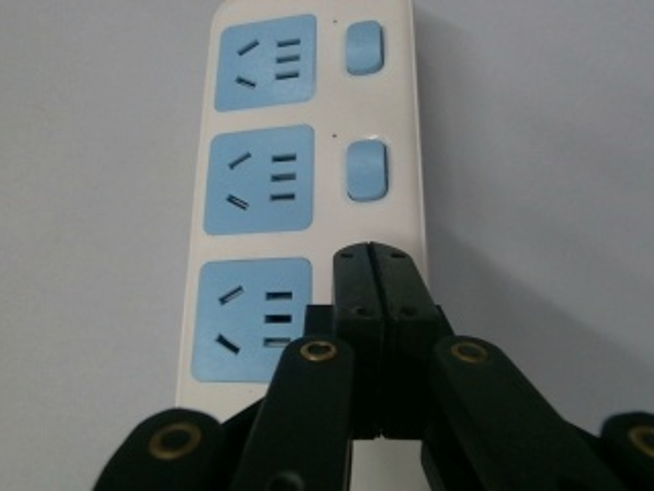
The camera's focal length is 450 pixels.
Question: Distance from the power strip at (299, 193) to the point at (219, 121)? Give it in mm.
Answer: 38

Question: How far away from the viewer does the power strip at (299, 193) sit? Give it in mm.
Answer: 130

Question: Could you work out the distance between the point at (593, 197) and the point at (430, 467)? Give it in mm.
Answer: 109

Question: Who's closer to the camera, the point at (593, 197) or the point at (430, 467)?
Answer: point at (430, 467)

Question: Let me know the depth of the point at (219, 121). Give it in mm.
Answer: 143

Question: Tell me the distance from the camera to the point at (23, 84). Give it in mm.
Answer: 209

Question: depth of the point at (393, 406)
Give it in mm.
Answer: 75

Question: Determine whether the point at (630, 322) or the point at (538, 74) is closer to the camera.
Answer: point at (630, 322)

